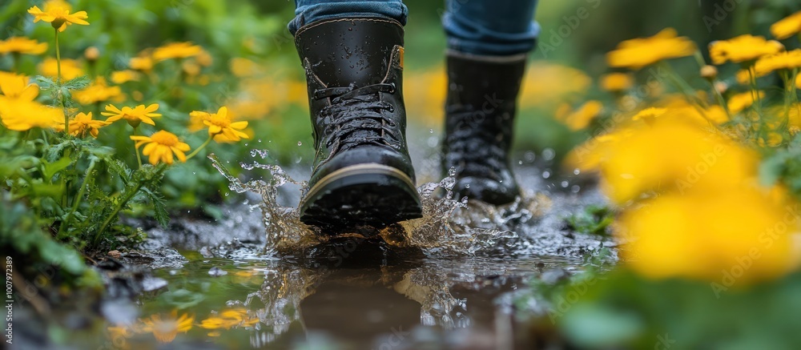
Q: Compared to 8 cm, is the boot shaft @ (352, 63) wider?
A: yes
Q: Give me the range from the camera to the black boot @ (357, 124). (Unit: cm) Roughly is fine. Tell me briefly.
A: The distance between the lens and the black boot @ (357, 124) is 112 cm.
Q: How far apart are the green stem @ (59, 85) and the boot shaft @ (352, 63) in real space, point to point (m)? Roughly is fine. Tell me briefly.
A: The distance separating the green stem @ (59, 85) and the boot shaft @ (352, 63) is roughly 0.30 m.
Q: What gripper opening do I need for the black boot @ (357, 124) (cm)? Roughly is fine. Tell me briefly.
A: A gripper closing on the black boot @ (357, 124) needs an opening of about 10 cm.
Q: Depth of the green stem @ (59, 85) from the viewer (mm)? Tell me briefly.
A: The camera sees the green stem @ (59, 85) at a depth of 1023 mm.
